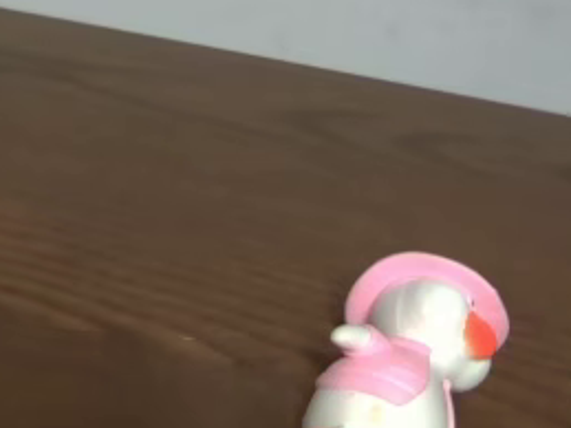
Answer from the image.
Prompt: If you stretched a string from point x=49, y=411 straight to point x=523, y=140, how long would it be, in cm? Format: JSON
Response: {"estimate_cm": 41.2}

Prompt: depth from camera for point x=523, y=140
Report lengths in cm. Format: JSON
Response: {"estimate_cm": 56.2}

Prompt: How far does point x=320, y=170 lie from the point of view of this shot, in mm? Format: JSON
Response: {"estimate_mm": 476}

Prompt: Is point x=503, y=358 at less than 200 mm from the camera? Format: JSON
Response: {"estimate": false}

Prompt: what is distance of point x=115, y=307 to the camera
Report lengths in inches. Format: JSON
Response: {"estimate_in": 13.5}

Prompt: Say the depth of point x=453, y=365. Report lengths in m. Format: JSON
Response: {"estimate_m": 0.298}

